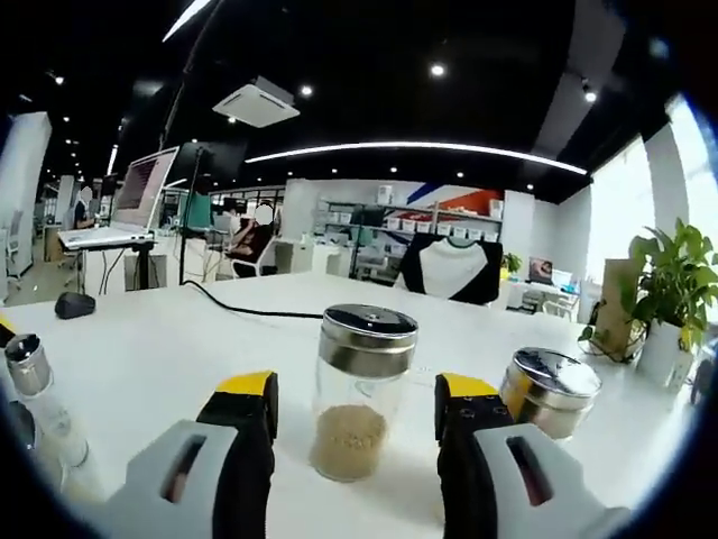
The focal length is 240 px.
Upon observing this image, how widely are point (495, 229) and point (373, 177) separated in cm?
295.2

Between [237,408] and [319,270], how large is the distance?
11.089ft

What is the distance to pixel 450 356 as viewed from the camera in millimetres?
347

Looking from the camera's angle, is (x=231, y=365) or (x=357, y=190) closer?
(x=231, y=365)

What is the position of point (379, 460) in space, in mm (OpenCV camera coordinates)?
(18, 148, 139)

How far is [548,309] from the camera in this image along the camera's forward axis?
4.828 feet

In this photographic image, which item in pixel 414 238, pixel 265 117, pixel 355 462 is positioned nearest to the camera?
pixel 355 462

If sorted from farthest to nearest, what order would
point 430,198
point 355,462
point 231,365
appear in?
point 430,198, point 231,365, point 355,462

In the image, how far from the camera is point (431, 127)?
3.13 m

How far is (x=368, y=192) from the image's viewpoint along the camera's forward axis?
5.31 meters

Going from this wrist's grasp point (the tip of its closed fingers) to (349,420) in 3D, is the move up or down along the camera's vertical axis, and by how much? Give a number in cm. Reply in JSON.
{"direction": "down", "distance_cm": 2.7}

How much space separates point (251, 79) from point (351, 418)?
305.7 centimetres

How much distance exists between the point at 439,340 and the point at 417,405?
0.22 m

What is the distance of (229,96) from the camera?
1.97 meters

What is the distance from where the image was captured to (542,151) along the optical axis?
101.17 inches

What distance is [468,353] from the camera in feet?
1.20

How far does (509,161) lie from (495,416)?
485.0 cm

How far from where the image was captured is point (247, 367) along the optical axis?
24.0 centimetres

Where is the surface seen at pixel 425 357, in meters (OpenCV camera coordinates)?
(0.107, 0.137, 0.341)

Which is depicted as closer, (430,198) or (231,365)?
(231,365)

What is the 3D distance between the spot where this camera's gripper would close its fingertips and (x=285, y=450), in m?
0.11

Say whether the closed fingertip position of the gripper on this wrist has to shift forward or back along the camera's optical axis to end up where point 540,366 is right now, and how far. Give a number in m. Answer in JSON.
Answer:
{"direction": "back", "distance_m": 0.055}

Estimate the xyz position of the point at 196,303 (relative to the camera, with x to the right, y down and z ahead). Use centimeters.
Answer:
(-32.1, 6.9, 39.5)

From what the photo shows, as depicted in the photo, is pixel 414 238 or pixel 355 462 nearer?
pixel 355 462

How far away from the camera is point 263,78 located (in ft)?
6.31

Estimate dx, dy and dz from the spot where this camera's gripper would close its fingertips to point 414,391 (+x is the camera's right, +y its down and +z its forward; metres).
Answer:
(0.056, 0.087, 0.118)

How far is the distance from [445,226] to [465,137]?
1.88 metres
